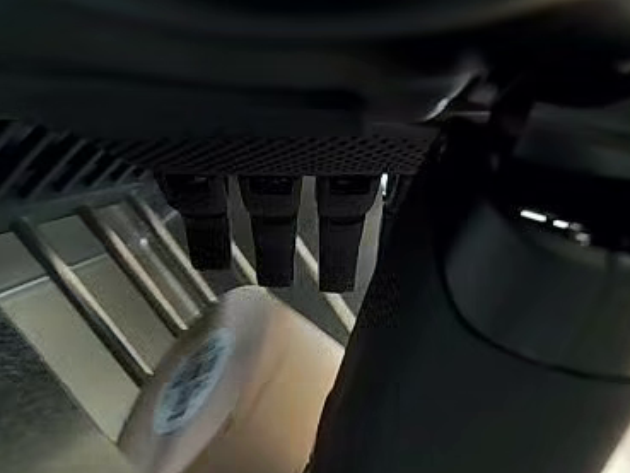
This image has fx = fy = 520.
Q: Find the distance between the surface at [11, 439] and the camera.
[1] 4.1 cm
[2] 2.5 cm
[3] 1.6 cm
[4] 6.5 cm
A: 4
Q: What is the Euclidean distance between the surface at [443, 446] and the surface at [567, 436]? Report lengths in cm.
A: 1.4 cm.
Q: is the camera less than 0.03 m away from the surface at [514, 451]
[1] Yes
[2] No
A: 2
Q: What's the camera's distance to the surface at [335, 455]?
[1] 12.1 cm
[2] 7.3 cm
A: 2
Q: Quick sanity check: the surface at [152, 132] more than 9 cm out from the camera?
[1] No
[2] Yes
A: 1
